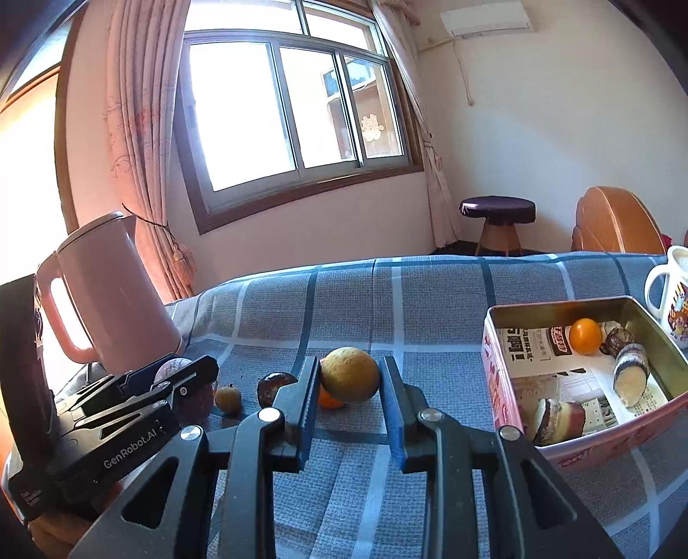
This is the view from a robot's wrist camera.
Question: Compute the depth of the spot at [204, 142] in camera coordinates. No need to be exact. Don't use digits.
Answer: ninety-three centimetres

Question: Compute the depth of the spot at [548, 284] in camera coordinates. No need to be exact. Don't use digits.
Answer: twenty-four centimetres

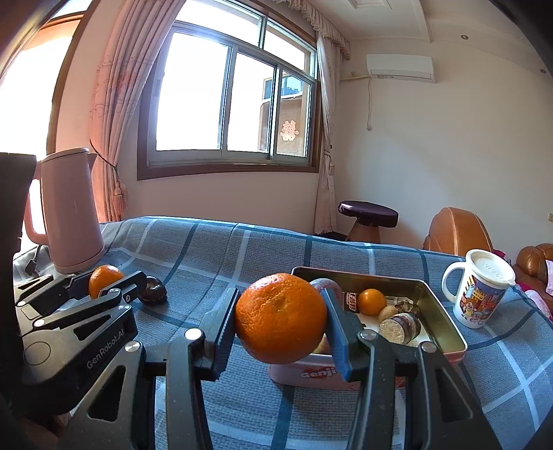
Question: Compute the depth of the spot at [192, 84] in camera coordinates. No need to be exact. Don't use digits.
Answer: one hundred four centimetres

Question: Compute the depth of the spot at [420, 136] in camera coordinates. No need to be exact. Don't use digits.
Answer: one hundred seventy-two centimetres

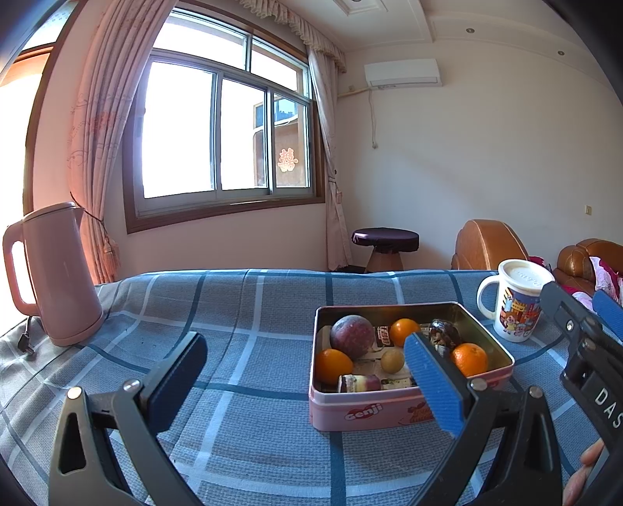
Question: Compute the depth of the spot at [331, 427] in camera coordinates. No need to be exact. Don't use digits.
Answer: sixteen centimetres

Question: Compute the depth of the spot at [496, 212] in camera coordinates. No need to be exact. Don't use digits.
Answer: one hundred seventy-one centimetres

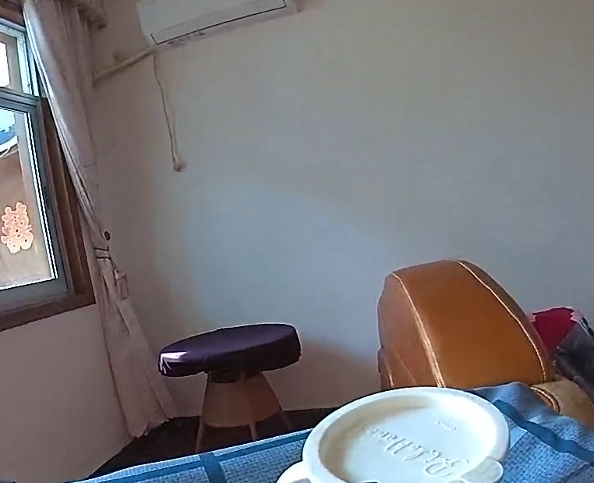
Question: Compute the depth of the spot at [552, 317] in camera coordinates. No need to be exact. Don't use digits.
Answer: one hundred sixty-eight centimetres

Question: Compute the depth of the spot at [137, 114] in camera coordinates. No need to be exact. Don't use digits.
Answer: two hundred forty-seven centimetres

